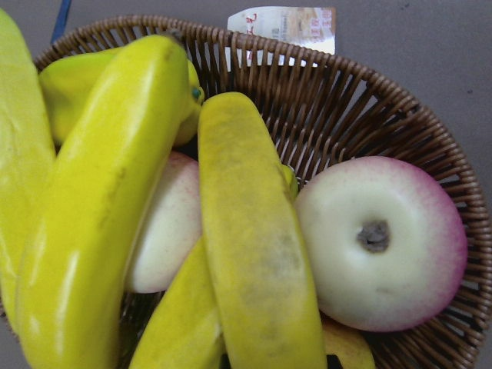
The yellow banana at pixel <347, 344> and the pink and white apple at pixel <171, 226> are 0.104 meters apart.
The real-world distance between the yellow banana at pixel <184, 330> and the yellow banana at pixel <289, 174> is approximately 0.099 meters.
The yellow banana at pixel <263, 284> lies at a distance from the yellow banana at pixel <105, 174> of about 0.073 meters.
